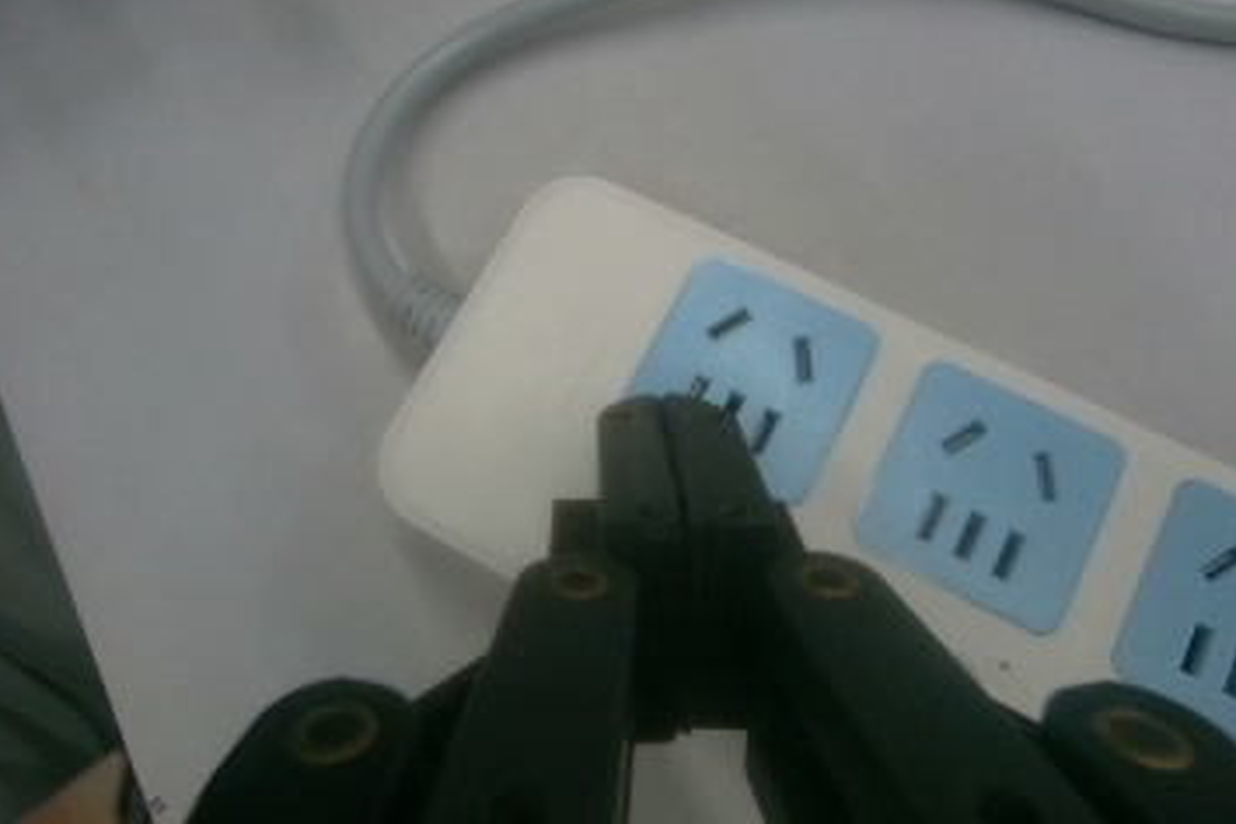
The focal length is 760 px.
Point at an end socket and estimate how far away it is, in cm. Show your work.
Location: (748, 371)
Edge pixels: (661, 323), (842, 421)
Size in pixels = √((842 − 661)² + (421 − 323)²) = 206 px
Real size ≈ 3.4 cm
Distance from the camera = focal length × real size / size in pixels = 760 × 3.4 / 206 = 12.5 cm
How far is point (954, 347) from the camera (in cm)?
12.6
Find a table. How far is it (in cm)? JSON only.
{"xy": [169, 197], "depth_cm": 17.3}
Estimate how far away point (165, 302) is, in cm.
16.7
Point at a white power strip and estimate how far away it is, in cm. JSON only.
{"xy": [829, 494], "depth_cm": 12.1}
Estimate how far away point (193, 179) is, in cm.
17.4
